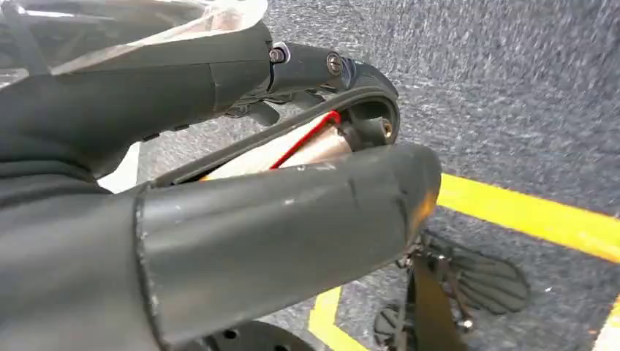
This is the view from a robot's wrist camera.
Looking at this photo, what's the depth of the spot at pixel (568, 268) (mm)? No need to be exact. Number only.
418
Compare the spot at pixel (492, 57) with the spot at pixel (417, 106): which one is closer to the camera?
spot at pixel (492, 57)
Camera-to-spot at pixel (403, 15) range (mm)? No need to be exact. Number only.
543
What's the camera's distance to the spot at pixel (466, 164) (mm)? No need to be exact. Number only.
492
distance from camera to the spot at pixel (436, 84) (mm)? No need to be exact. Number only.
515
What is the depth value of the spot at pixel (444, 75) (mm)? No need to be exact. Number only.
506
